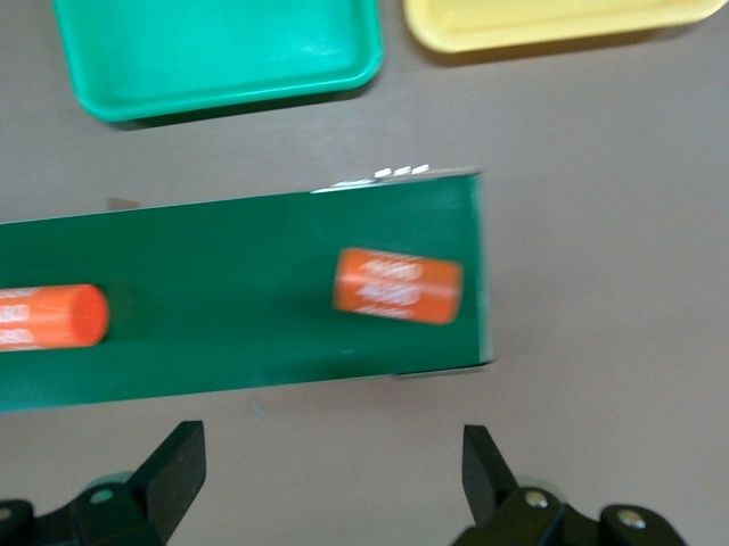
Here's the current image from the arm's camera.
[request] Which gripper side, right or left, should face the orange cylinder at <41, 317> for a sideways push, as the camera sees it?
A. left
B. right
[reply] A
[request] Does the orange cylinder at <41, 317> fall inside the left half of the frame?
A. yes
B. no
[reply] A
